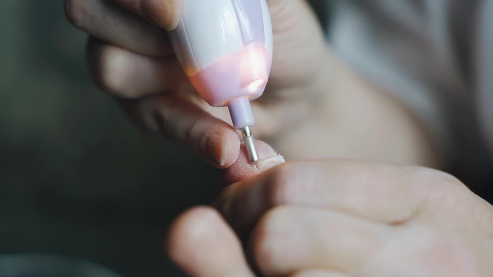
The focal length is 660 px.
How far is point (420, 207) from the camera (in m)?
0.19
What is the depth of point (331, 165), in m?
0.18
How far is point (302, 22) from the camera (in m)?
0.29
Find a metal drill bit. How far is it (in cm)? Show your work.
Pixel: (250, 145)
Endpoints: (245, 127), (255, 163)
Size in the image = sqrt((255 - 245)**2 + (163 - 127)**2) = 37 px
Actual size ~ 1.2 cm
Depth = focal length * actual size / size in the image = 660 * 1.2 / 37 = 21.4 cm
